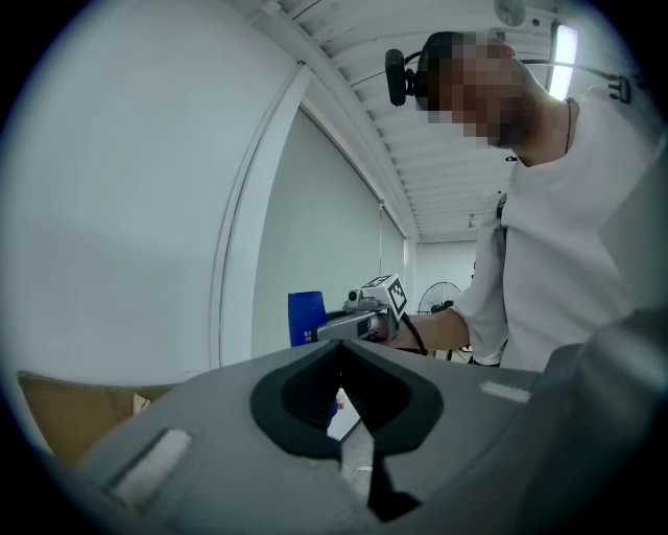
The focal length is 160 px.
Operator: Looking at this photo, is point <464, 232> or point <336, 204> farther from where the picture was taken?
Robot: Point <464, 232>
Operator: Give the depth of point <261, 258> relative to the camera. Report lengths in metres. A rough figure will do.
Robot: ~0.7 m
Operator: Please tell me the depth of point <368, 130> as seen from the camera. Report lengths in metres. A rough figure will do.
Robot: ~1.2 m
